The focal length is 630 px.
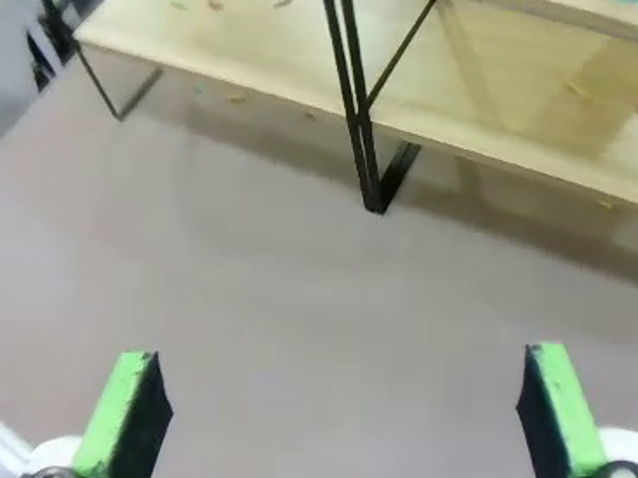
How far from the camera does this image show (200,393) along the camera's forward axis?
2.103 ft

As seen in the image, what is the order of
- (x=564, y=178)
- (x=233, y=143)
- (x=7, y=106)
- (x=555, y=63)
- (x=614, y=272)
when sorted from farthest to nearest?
(x=7, y=106)
(x=233, y=143)
(x=614, y=272)
(x=555, y=63)
(x=564, y=178)

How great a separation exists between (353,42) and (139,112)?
470mm

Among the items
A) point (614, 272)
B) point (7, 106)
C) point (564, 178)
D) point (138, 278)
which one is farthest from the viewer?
point (7, 106)

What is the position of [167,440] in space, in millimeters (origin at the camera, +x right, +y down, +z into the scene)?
(-158, 213, 622)

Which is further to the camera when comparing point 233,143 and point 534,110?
point 233,143

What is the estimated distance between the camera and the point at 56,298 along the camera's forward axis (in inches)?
28.77

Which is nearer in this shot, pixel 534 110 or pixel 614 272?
pixel 534 110

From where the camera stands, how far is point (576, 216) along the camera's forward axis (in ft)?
2.157

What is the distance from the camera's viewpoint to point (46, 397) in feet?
2.189

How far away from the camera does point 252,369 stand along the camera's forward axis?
64.5cm

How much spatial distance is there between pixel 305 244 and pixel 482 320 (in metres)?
0.215

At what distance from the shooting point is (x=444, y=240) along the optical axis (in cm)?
67.5

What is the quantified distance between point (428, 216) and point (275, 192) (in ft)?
0.610

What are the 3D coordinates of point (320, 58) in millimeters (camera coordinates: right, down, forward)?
(1, -185, 624)

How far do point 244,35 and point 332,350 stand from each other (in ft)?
1.158

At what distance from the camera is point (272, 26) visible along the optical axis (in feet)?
2.169

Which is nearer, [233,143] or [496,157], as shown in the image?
[496,157]

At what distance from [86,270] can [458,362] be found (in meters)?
0.456

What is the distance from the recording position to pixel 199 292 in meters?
0.700

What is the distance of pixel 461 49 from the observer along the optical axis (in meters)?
0.596

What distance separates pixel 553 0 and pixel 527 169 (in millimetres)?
182

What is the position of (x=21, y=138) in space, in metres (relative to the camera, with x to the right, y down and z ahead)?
(-0.458, -0.149, 0.880)
